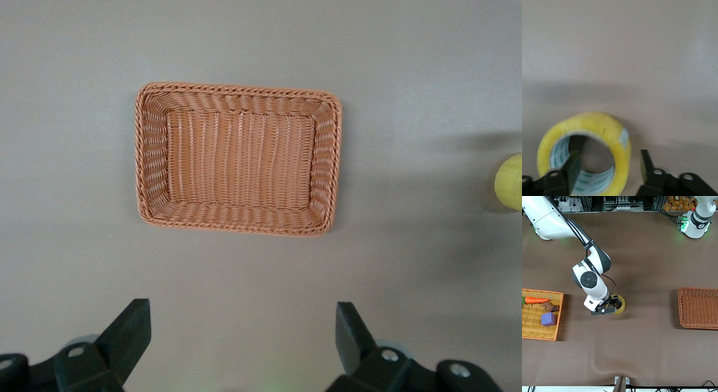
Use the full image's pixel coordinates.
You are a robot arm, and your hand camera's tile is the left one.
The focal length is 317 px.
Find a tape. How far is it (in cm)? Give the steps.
Position in the image: (510, 180)
Endpoints: (507, 159), (507, 207)
Size in pixels = 207 - 159 = 48 px
Physical size ≈ 8.9 cm
Depth = focal length * physical size / size in pixels = 317 * 8.9 / 48 = 58.8 cm
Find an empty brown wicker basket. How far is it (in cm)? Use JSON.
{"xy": [236, 90], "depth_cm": 52.2}
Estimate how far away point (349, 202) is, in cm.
60.5
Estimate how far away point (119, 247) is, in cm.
63.2
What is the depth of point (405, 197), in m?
0.601
